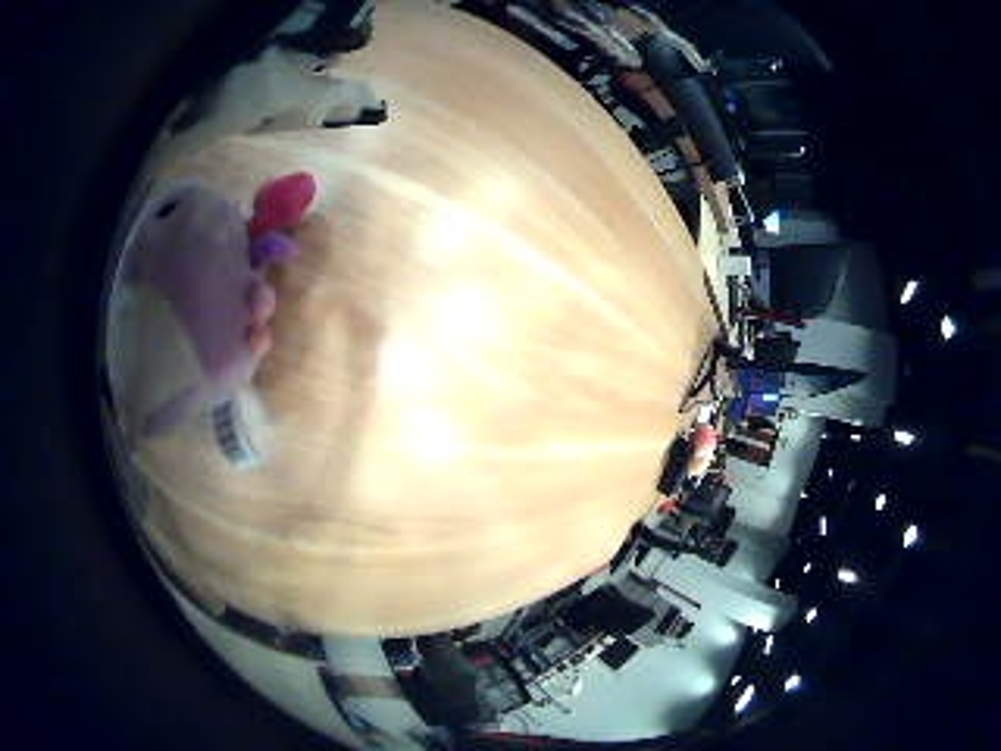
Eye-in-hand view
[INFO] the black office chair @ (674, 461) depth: 22.8 inches.
